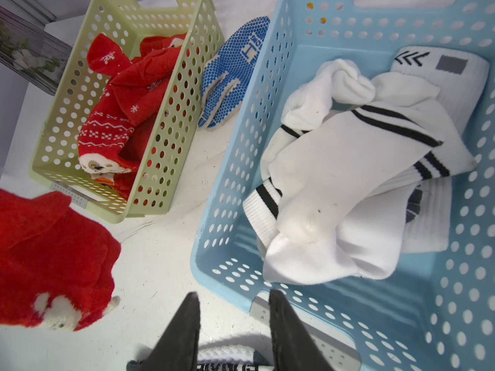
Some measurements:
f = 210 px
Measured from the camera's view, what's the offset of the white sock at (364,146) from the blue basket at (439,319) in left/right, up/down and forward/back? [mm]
Left by 57 millimeters, up by 132 millimeters, forward by 7 millimeters.
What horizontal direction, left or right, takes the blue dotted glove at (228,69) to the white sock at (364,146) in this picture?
Right.
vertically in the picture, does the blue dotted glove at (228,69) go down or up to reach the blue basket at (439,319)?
Down.
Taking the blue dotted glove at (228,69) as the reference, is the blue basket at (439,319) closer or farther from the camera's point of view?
Closer.
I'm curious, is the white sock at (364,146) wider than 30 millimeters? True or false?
True.
